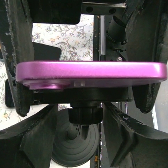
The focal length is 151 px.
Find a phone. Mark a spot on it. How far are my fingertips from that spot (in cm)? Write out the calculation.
Where the fingertips would meet: pixel (78, 104), depth ≈ 14.9 cm
Phone: pixel (89, 71), depth ≈ 6.1 cm
Ahead = object depth - fingertip depth = 6.1 - 14.9 = -8.8 cm
Right of the fingertips ≈ 0.6 cm
Down from the fingertips ≈ -2.4 cm
Distance = sqrt(ahead^2 + right^2 + down^2) = sqrt((-8.8)^2 + 0.6^2 + (-2.4)^2) = 9.1 cm
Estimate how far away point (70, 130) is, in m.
0.30
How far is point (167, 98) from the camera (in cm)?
36.6
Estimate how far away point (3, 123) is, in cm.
30.1
